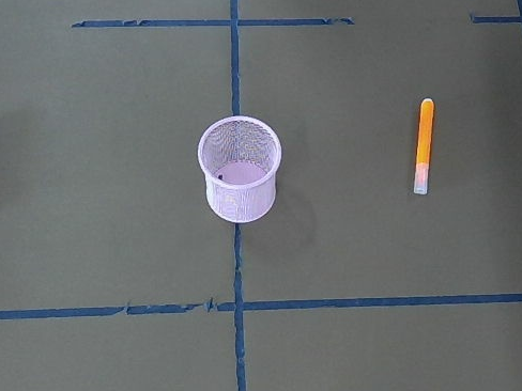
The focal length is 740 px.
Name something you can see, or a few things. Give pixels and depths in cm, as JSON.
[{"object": "orange highlighter pen", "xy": [425, 146], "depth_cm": 92.0}]
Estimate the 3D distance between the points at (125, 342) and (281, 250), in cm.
20.4
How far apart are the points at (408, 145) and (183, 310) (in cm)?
34.5
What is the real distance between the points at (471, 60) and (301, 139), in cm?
26.3
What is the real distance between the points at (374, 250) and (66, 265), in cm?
35.7
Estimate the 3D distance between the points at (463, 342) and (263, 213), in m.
0.273
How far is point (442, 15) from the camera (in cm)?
101.6
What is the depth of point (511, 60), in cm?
99.4
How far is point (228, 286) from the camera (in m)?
0.843
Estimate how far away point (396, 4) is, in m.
1.020
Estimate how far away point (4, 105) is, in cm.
92.6
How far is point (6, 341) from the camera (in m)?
0.810
